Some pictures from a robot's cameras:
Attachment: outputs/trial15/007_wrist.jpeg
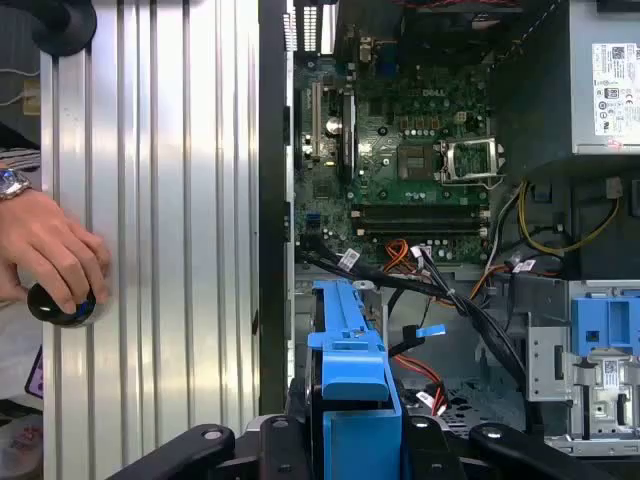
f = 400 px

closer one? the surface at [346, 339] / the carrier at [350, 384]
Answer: the carrier at [350, 384]
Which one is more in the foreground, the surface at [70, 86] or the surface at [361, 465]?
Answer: the surface at [361, 465]
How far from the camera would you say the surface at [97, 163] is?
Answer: around 479 mm
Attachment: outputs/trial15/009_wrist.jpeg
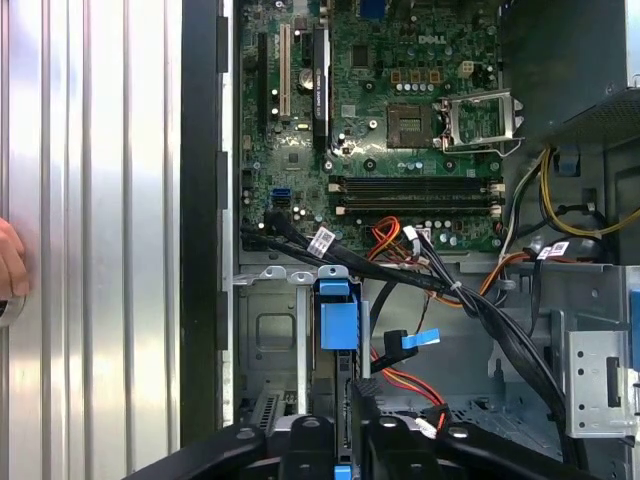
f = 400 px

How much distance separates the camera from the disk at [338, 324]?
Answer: around 227 mm
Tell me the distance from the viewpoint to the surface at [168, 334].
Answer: around 383 mm
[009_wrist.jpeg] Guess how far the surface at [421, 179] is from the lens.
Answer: around 366 mm
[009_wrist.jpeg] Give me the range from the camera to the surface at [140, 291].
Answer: around 383 mm
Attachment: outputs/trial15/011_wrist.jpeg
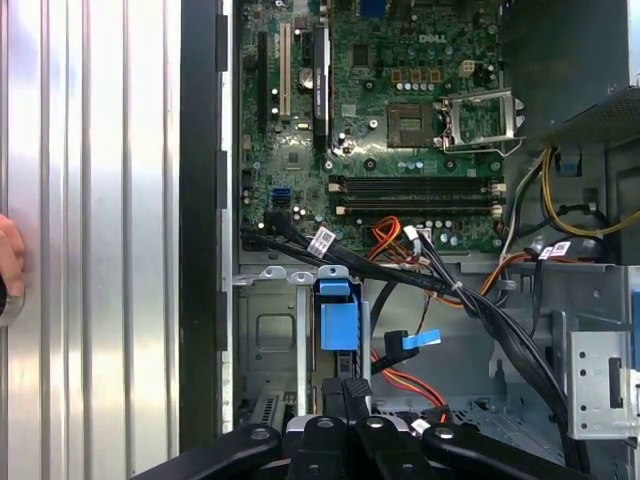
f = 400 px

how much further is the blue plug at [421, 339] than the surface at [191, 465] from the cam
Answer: around 125 mm
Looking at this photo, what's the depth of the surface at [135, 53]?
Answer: around 388 mm
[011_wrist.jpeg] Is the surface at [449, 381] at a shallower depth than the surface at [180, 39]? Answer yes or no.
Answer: no
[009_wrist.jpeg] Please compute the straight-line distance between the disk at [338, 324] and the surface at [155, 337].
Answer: around 233 mm
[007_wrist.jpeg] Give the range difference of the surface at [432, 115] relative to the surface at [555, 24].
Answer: around 115 mm
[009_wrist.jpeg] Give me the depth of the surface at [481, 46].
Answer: around 378 mm
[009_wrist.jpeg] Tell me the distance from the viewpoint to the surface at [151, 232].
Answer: around 385 mm
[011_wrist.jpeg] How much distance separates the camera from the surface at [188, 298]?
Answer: around 207 mm
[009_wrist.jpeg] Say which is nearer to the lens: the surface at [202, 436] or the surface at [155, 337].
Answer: the surface at [202, 436]
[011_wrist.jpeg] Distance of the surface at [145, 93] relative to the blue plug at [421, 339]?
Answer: around 347 mm
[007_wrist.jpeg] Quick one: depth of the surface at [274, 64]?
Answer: around 306 mm
